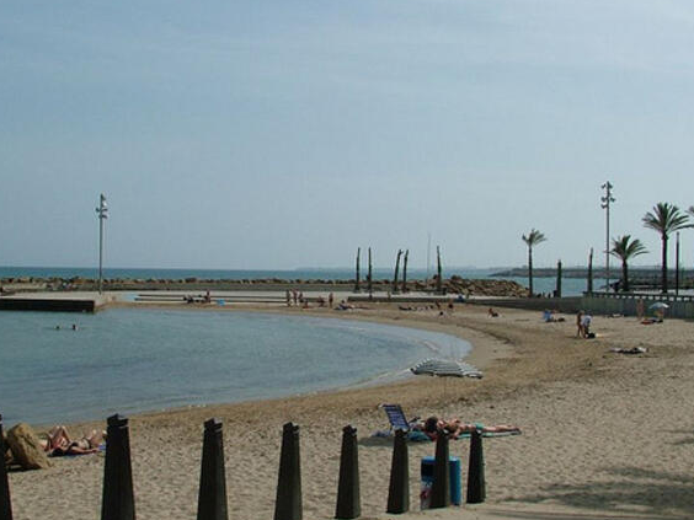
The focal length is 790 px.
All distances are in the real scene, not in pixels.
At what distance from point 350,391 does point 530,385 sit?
504cm

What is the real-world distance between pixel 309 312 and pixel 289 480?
5448 cm

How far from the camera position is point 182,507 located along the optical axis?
9268mm

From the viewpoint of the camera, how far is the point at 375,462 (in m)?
11.8

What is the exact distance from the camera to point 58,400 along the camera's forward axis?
2151 cm

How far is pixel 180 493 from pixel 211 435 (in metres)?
4.32

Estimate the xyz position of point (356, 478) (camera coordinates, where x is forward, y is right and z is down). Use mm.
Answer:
(7585, 88, 2108)

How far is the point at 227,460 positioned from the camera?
12.4 meters

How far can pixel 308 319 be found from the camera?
2215 inches

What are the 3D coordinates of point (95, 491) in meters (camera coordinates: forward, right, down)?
(10.40, -3.37, 3.10)

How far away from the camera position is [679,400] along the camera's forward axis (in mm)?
17184

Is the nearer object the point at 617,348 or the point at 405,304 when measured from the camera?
the point at 617,348

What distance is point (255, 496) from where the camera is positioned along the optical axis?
32.5 ft

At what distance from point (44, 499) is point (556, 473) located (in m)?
6.67

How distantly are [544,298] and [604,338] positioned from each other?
28.6m

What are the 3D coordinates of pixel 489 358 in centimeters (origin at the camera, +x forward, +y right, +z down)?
(3131, 555, 387)

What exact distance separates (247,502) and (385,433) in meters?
4.69

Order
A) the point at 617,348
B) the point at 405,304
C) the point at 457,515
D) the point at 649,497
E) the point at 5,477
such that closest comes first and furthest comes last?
the point at 5,477, the point at 457,515, the point at 649,497, the point at 617,348, the point at 405,304

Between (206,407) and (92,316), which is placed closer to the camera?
(206,407)

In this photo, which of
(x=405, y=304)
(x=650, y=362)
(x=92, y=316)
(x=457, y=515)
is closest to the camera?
(x=457, y=515)

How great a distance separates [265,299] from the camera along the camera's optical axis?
76872 mm

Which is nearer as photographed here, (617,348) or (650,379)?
(650,379)

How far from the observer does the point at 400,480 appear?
7.98m
